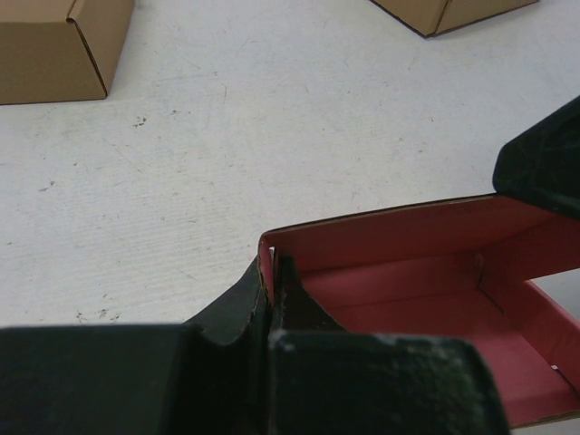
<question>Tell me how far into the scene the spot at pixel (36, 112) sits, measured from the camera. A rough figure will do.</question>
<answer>Roughly 27 centimeters from the viewpoint.</answer>
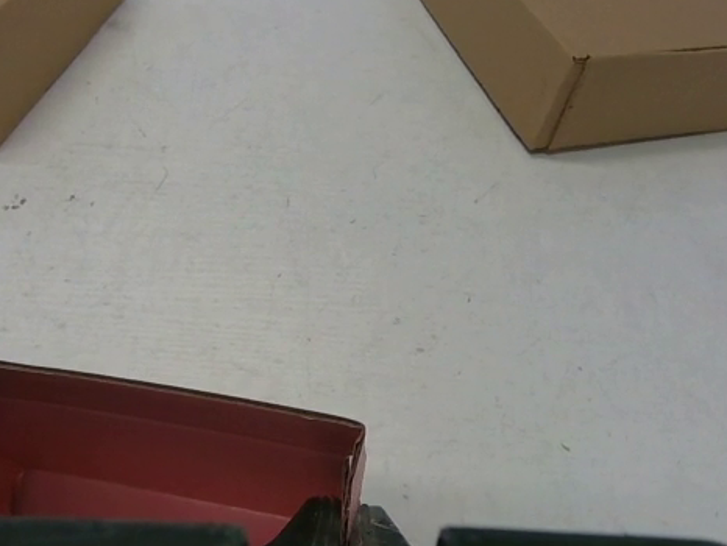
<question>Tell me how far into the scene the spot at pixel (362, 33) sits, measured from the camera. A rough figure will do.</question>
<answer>Roughly 39 centimeters from the viewpoint.</answer>
